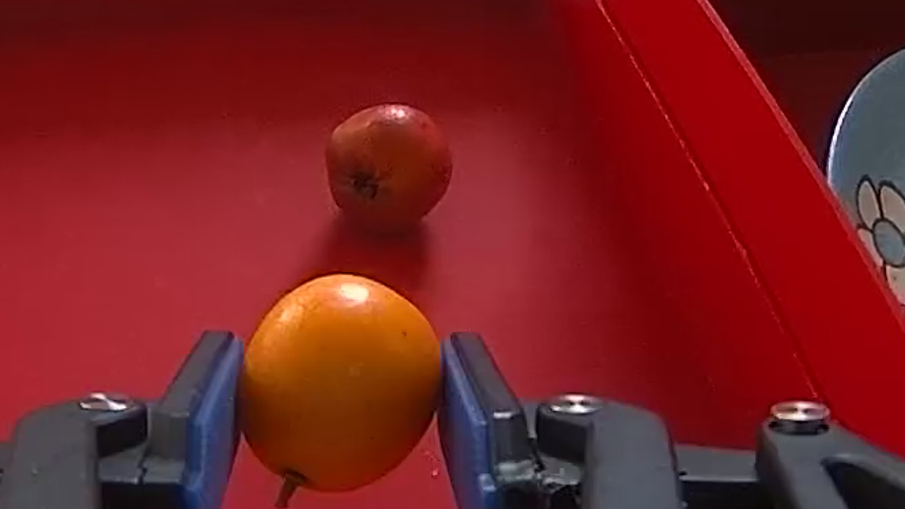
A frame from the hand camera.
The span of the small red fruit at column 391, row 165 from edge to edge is 2.9 centimetres.
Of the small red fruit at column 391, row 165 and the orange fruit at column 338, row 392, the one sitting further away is the small red fruit.
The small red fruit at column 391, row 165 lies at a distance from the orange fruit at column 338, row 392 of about 10.4 centimetres.
